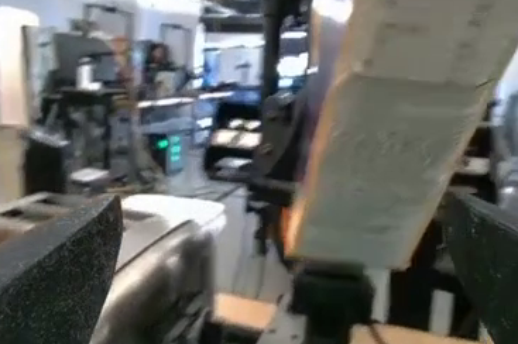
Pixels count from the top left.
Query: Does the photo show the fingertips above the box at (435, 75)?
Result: No.
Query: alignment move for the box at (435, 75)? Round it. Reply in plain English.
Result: I'd say 4 cm to the right and 3 cm up.
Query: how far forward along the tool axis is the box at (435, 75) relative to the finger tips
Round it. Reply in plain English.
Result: About 3 cm, forward only.
